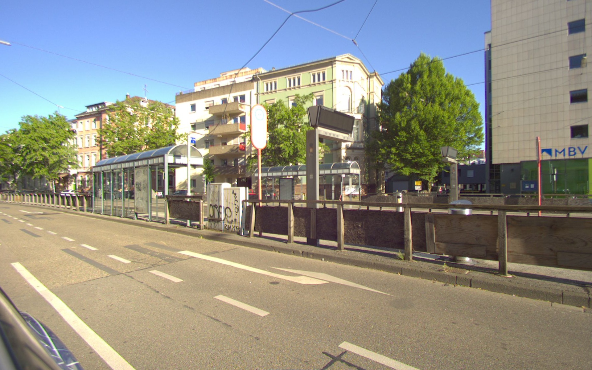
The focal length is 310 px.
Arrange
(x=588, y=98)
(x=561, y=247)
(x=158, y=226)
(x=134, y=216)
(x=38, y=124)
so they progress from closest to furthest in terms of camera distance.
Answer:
(x=561, y=247) → (x=158, y=226) → (x=134, y=216) → (x=588, y=98) → (x=38, y=124)

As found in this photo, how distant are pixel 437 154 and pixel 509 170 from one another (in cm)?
748

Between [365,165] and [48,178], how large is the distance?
67038 millimetres

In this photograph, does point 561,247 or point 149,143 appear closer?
point 561,247

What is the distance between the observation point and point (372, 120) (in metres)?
40.0

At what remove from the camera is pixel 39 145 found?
5136 cm

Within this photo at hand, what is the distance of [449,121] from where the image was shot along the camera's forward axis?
28485mm

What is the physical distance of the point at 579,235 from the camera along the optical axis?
4090 mm

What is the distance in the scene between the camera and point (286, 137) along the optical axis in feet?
103

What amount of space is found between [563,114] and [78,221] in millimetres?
40436

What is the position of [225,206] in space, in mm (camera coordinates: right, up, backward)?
(-1966, -640, -9190)

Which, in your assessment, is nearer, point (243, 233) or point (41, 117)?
point (243, 233)

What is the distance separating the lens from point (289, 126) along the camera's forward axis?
106 feet

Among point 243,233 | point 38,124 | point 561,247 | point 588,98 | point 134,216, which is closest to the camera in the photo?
point 561,247

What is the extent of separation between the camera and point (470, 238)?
4913 millimetres

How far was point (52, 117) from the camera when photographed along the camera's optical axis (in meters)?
56.2

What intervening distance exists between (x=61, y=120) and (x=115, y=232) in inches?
2408

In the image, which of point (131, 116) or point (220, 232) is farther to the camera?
point (131, 116)

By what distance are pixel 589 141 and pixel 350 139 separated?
33470mm

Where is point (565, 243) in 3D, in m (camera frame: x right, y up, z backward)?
(3.71, -0.78, -4.16)

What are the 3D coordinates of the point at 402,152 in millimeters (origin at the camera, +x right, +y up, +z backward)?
(10535, 2890, -29198)

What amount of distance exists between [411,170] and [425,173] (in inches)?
163

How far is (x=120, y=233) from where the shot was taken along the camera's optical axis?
1011 cm
